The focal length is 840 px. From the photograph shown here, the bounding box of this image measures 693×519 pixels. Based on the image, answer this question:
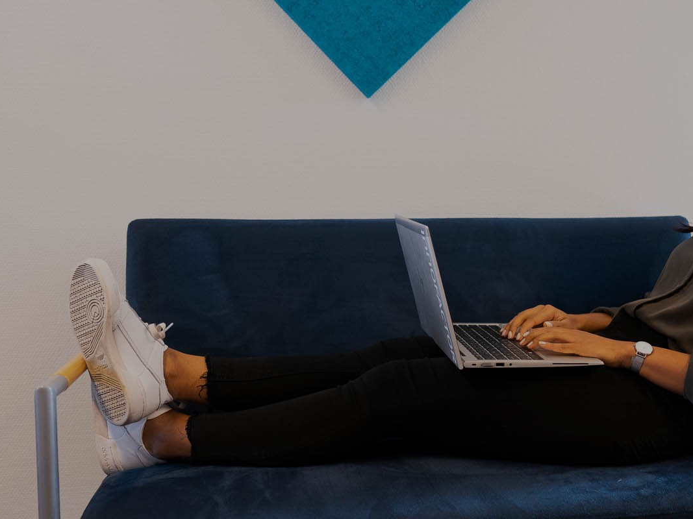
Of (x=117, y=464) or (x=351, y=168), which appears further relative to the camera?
(x=351, y=168)

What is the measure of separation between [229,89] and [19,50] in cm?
51

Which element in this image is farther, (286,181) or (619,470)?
(286,181)

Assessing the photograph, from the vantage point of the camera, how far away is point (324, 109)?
2.27 m

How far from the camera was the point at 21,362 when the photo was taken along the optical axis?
227cm

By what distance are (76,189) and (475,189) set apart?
1065 millimetres

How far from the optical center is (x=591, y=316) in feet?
6.14

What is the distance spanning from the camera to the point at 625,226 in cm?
210

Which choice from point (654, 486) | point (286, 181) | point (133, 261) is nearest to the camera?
point (654, 486)

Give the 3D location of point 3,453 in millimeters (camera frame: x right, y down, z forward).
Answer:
(-895, 510, 2295)

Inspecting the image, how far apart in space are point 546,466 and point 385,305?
61cm

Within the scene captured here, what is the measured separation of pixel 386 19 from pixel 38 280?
114cm

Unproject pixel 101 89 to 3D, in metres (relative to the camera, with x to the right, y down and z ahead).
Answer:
(-0.62, -0.43, 2.20)

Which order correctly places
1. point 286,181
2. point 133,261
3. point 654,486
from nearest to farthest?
point 654,486, point 133,261, point 286,181

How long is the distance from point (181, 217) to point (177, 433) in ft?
2.75

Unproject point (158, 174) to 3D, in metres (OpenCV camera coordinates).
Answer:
(-0.49, -0.22, 2.24)

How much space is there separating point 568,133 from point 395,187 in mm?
532

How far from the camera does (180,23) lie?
219 centimetres

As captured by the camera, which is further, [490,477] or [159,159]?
[159,159]

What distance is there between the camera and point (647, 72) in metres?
2.36

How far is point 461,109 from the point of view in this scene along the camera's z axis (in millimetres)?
2315

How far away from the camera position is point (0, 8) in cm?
215

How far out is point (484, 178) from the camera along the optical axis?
7.75 feet
